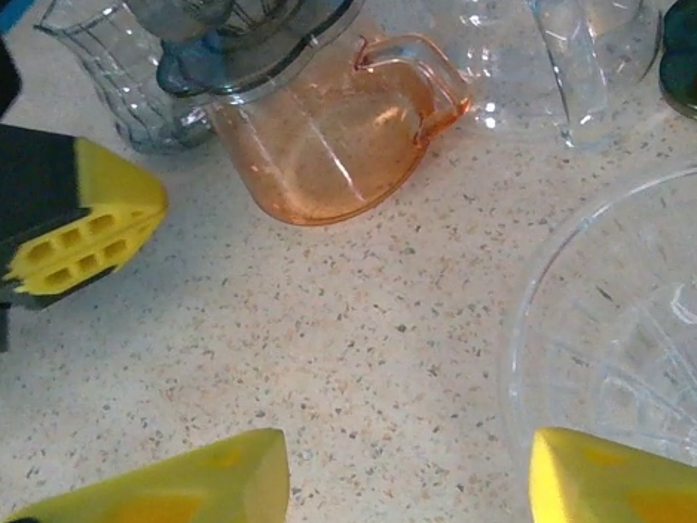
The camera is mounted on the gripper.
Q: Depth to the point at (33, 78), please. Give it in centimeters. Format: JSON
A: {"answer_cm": 53}
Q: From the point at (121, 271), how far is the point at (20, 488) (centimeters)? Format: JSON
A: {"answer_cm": 12}
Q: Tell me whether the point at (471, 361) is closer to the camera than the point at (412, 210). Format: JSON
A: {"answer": true}
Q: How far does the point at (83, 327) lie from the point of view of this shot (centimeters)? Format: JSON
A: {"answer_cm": 33}
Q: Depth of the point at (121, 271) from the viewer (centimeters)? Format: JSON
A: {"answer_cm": 34}
